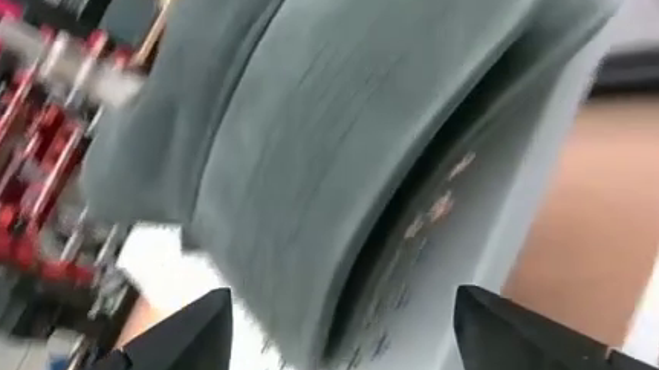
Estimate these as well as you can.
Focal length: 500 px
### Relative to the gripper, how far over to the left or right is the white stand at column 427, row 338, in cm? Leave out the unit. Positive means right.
+3

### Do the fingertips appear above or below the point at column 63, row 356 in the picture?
above

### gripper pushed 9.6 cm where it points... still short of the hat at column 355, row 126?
nope

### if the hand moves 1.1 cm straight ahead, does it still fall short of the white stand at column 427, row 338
yep

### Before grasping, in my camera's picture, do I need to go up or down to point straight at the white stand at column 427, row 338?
down

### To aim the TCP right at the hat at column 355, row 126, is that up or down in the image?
up

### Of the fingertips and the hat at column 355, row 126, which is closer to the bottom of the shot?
the fingertips

